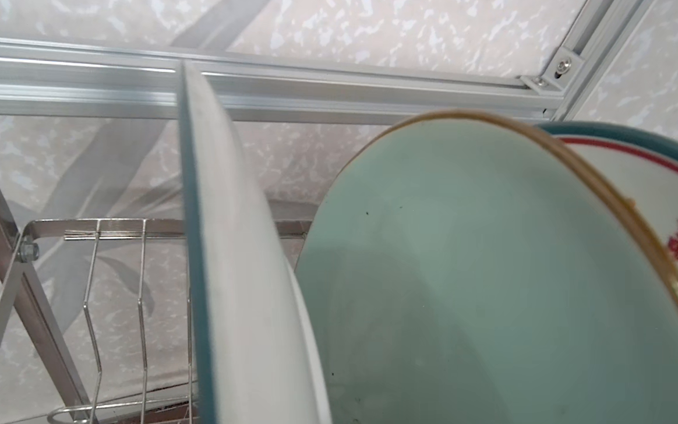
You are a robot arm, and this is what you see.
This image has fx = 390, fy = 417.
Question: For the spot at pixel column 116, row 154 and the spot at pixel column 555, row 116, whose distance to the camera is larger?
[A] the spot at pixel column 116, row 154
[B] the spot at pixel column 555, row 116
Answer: B

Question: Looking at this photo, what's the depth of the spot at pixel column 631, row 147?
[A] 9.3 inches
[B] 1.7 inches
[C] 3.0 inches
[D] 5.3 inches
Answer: D

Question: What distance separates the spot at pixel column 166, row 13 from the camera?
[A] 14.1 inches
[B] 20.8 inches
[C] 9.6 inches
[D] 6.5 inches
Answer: C

